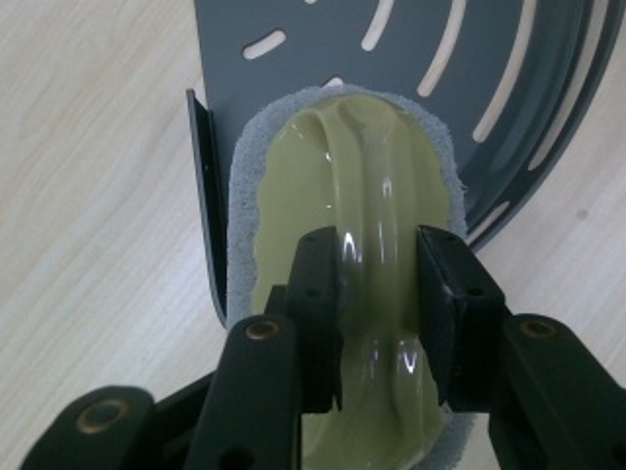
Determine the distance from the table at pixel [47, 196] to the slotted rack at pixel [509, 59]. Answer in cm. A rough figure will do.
27 cm.
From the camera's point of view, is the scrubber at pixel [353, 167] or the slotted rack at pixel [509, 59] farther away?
The slotted rack.
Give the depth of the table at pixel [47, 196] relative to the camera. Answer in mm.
237 mm.
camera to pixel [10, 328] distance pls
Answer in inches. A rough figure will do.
9 in.
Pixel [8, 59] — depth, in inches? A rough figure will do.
9 in.
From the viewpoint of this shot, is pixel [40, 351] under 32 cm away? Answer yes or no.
Yes.
